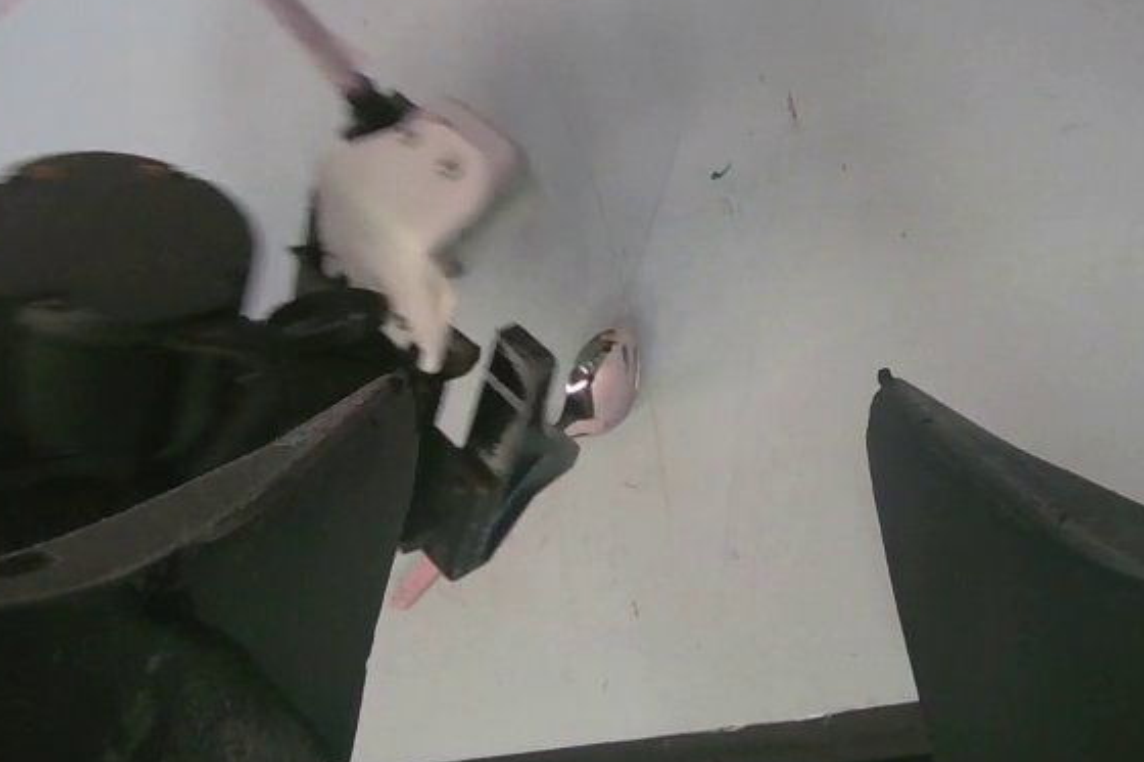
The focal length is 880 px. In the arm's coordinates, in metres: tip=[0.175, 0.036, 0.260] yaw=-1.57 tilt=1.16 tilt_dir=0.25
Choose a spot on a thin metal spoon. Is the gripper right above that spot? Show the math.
Thin metal spoon: pixel (601, 385)
Spot straight below the gripper: (939, 440)
Offset right in the picture ≈ -0.156 m
Offset up in the picture ≈ 0.029 m
Picture right, in the arm's axes = (cos(yaw), sin(yaw)) = (cos(-1.57), sin(-1.57)) = (0.001, -1.000)
Picture up, in the arm's axes = (-sin(yaw), cos(yaw)) = (1.000, 0.001)
Move = offset right · picture right + offset up · picture up = -0.156 · (0.001, -1.000) + 0.029 · (1.000, 0.001) = (0.029, 0.156) m
New position = tip + move = (0.175, 0.036) + (0.029, 0.156) = (0.204, 0.192) m
Distance to move = √(0.029² + 0.156²) = 0.159 m
Lined up (within 0.02 m)? 0.159 ≥ 0.02, so no
